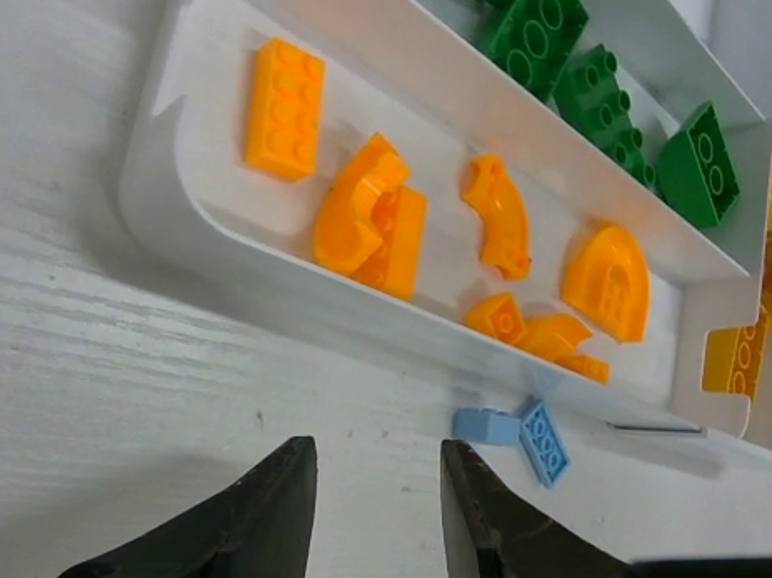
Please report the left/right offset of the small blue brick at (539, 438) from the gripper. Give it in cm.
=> right by 5.5
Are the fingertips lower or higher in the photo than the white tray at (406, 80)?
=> lower
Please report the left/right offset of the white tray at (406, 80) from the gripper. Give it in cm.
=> right by 0.4
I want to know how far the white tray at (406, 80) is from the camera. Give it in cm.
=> 19.7
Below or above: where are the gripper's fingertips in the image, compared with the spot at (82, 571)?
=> above
